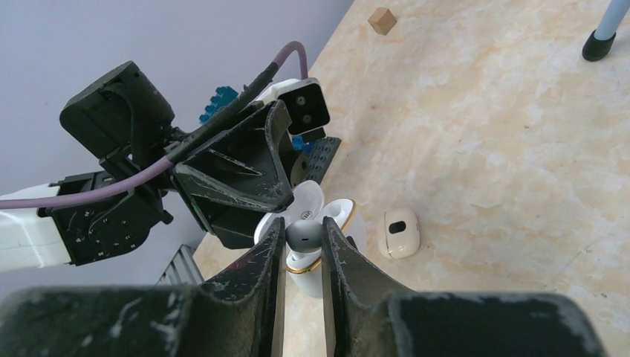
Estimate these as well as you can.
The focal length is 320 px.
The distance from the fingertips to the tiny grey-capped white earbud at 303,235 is 0.4 in.
